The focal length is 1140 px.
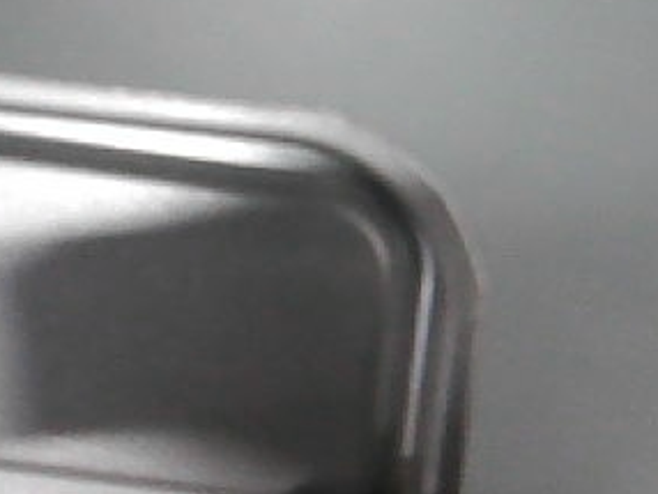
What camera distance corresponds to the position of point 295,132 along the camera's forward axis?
12.6 cm

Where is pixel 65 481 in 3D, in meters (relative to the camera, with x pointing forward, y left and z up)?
(0.142, 0.032, -0.029)

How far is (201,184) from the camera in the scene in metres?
0.13

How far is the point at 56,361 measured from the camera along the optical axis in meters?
0.14

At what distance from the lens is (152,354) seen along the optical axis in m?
0.14

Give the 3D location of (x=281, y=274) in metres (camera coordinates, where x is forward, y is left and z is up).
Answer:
(0.131, 0.005, -0.003)

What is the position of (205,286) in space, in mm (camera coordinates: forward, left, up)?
(132, 14, -5)

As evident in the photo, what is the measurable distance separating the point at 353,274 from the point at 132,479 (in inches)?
1.53

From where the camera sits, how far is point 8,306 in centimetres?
13.7

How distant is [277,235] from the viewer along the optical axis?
130mm

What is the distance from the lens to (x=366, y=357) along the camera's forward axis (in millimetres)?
131

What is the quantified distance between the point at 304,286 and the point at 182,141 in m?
0.02

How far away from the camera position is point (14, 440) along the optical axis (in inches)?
5.54

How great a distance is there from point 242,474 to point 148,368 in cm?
1.7

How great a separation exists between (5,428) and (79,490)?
0.01 m

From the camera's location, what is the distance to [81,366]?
0.14 meters

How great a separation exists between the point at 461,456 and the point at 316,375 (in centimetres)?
2.0

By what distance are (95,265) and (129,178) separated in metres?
0.01
